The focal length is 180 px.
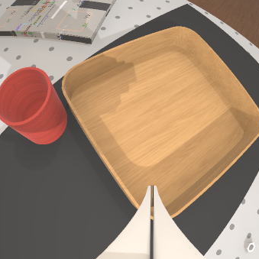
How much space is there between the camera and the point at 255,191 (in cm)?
23.4

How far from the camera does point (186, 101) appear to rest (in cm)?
26.2

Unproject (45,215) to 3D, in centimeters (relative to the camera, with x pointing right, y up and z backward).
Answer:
(-10.9, -10.7, -19.7)

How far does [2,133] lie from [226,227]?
0.354 metres

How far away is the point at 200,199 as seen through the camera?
223mm

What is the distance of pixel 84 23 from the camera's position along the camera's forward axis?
276 millimetres

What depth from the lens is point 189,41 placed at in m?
0.274

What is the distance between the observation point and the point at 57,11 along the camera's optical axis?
28.3cm

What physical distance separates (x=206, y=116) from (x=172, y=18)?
22.2cm

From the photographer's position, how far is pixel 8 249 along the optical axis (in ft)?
0.572

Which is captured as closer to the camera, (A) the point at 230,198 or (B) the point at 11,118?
(B) the point at 11,118

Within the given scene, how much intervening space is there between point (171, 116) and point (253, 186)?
178 millimetres

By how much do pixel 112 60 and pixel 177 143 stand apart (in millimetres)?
147

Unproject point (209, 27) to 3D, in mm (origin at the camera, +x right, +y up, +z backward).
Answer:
(170, 229, -333)

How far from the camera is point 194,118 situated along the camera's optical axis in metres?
0.255
